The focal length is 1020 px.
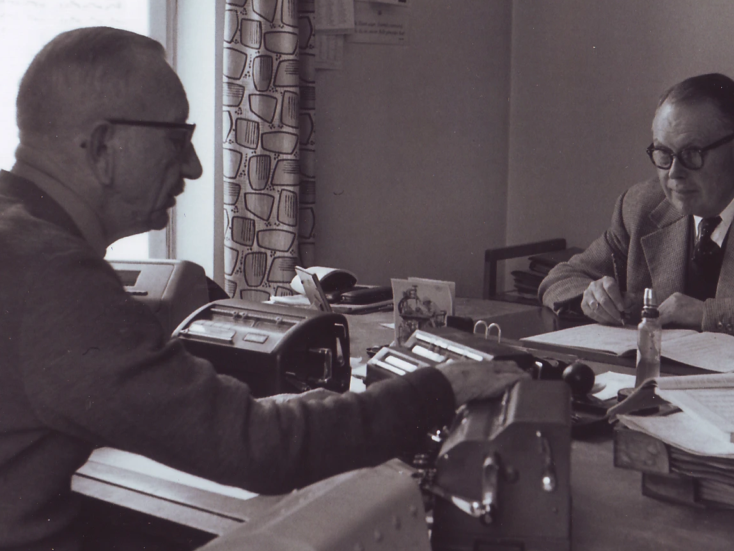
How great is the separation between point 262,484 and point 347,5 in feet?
9.19

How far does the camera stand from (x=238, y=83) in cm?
330

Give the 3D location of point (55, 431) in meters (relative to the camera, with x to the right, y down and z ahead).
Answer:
(-0.37, 0.18, 1.21)

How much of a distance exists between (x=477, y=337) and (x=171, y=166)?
20.7 inches

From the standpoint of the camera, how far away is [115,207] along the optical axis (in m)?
1.36

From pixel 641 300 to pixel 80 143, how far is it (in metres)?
1.52

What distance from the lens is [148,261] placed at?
2175mm

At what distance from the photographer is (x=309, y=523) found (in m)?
0.96

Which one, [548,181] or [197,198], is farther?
[548,181]

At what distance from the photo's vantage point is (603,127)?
4.27m

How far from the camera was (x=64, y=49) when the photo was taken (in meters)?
1.28

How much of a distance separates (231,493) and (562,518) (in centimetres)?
43

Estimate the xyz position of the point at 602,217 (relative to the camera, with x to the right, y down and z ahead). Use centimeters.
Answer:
(100, -25, 431)

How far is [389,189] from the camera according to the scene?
4.08 m

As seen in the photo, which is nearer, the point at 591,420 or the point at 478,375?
the point at 478,375

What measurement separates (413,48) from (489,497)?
3196mm

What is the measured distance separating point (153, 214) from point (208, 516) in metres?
0.42

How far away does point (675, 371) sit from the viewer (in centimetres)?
186

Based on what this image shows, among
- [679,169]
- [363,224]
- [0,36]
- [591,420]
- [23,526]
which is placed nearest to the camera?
[23,526]

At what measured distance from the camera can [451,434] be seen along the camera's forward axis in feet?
3.96

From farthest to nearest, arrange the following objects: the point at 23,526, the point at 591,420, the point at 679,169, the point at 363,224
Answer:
1. the point at 363,224
2. the point at 679,169
3. the point at 591,420
4. the point at 23,526

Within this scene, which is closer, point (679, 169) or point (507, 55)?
point (679, 169)

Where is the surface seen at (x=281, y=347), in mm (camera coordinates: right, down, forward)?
(-134, 112, 1598)
